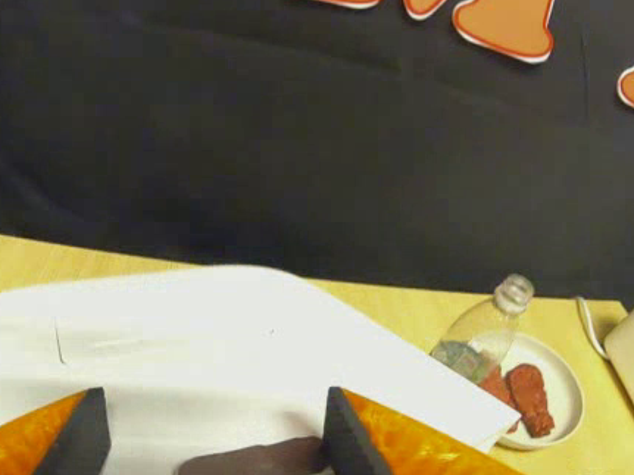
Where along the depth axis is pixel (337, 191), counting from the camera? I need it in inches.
25.5 in
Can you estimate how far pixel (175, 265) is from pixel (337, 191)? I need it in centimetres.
24.8 cm
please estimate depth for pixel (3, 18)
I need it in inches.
17.2 in
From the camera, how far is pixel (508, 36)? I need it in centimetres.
51.1 cm
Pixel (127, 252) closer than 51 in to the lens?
Yes
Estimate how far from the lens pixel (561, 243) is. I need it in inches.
29.9 in
